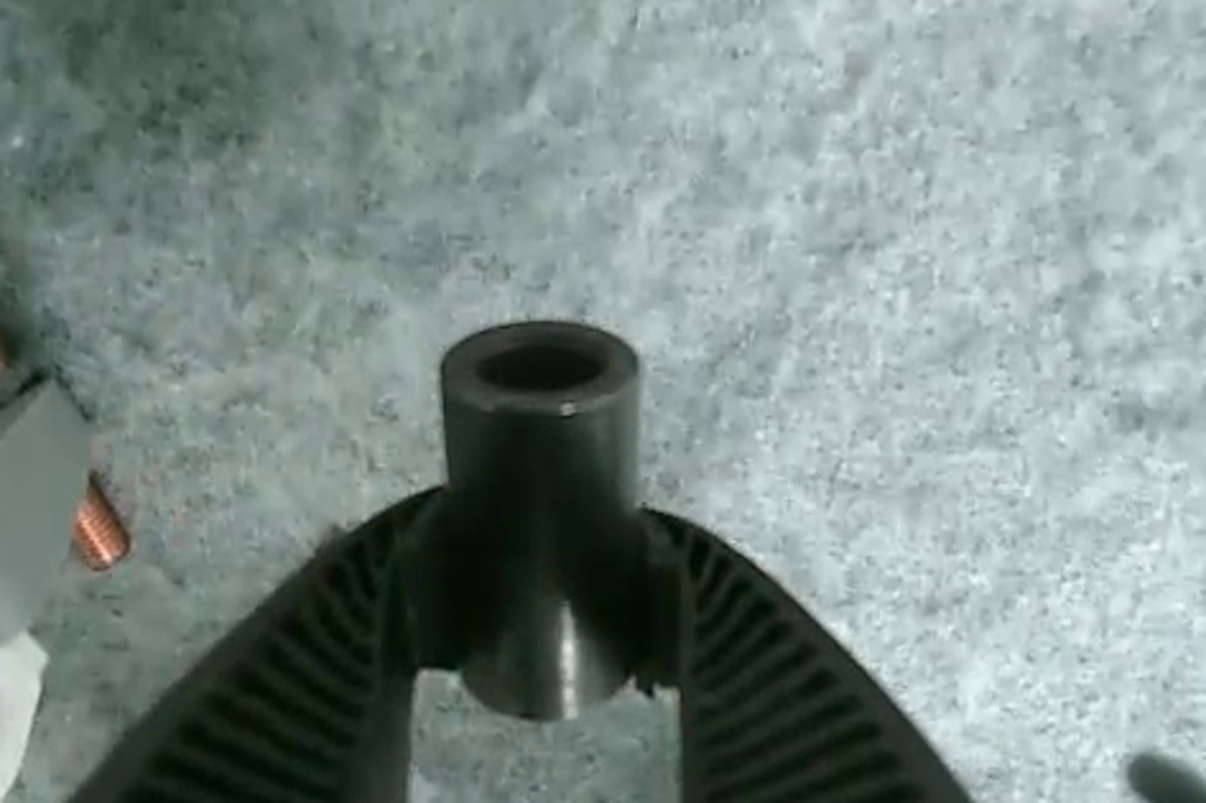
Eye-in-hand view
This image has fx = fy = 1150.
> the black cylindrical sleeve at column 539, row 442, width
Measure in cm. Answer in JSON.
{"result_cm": 2.2}
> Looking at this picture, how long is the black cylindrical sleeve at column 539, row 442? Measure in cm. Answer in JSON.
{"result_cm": 4.0}
